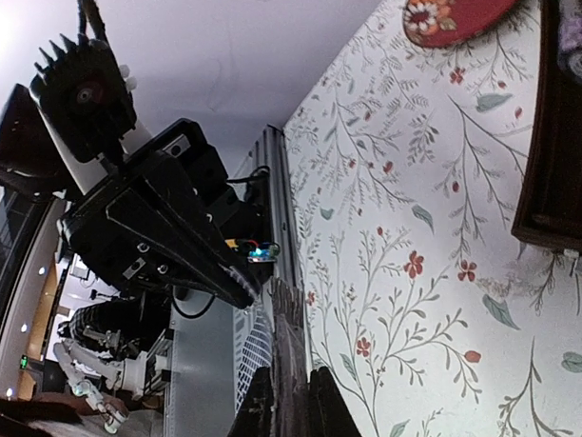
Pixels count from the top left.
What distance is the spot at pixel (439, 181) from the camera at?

Around 9 in.

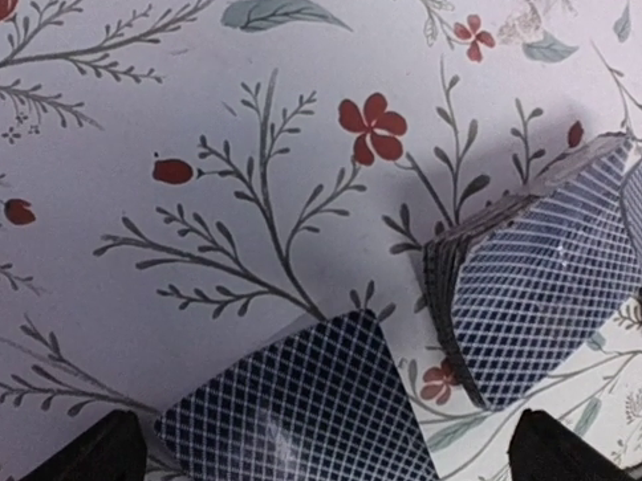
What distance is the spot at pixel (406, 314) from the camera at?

Around 5 in.

